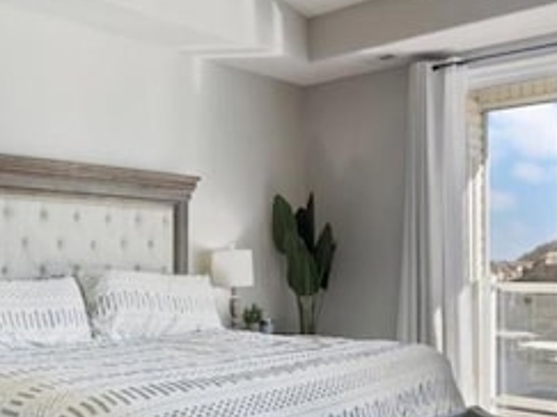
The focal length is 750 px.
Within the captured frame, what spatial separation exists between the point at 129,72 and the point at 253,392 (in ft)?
9.11

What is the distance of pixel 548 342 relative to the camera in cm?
447

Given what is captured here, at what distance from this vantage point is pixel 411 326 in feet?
15.7

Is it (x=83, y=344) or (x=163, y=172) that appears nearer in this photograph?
(x=83, y=344)

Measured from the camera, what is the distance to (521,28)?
4238 mm

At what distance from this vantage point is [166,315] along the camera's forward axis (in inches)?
155

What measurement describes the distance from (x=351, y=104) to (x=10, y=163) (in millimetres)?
2441

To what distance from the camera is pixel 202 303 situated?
4179 mm

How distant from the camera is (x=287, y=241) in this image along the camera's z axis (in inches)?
205

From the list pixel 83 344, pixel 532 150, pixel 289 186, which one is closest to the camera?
pixel 83 344

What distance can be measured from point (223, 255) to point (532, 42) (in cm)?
229

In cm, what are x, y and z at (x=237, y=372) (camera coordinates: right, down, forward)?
(-14, 57, 256)

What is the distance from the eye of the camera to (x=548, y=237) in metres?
4.46

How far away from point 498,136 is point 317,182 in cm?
143

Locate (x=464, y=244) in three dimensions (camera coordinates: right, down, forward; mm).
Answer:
(1194, 232, 4675)

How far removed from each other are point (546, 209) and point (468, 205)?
500mm

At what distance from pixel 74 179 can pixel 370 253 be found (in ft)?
6.89

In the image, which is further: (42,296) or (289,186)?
(289,186)

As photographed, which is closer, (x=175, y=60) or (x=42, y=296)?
(x=42, y=296)

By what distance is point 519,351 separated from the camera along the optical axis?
4.68 m

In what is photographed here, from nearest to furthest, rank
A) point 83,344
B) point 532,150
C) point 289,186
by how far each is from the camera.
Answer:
point 83,344
point 532,150
point 289,186

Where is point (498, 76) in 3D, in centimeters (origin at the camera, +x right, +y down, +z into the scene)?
(141, -83, 471)

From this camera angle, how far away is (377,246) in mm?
5208
